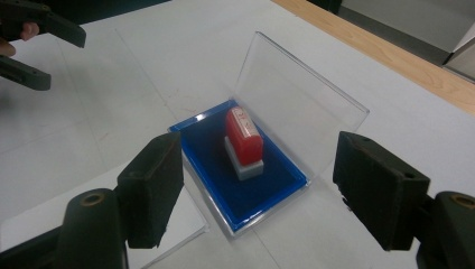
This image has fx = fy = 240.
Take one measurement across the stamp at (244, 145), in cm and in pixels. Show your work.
Real size ≈ 6.6 cm
Edge pixels: (228, 109), (257, 174)
Apparent size = sqrt((257 - 228)^2 + (174 - 109)^2) = 71 px
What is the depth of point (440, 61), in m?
1.32
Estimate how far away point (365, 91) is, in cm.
32.6
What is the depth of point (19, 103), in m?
0.31
